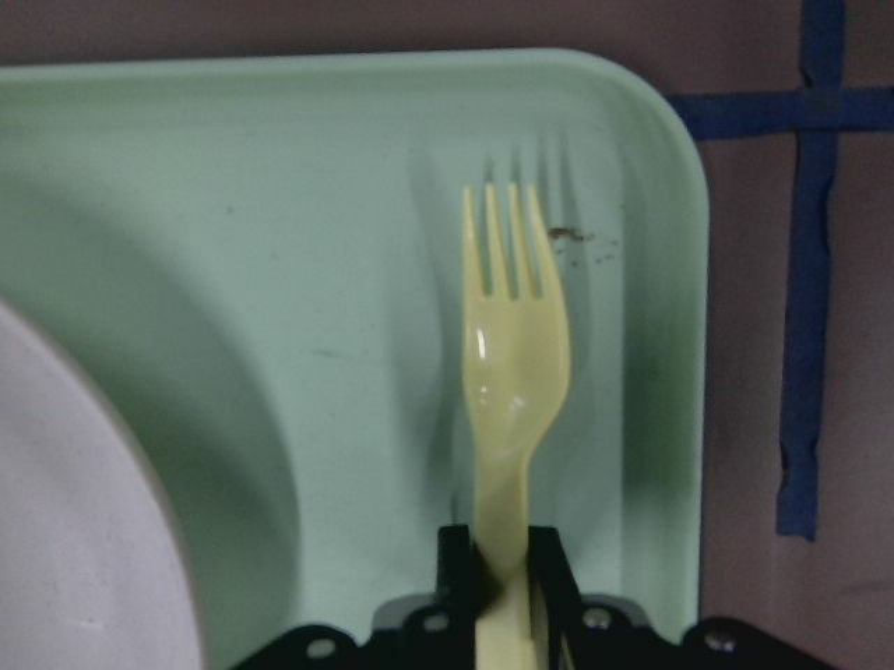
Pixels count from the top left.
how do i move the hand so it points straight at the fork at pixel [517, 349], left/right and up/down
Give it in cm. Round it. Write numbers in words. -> Zero centimetres right, six centimetres up.
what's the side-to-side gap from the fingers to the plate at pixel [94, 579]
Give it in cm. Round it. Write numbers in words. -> Ten centimetres left.
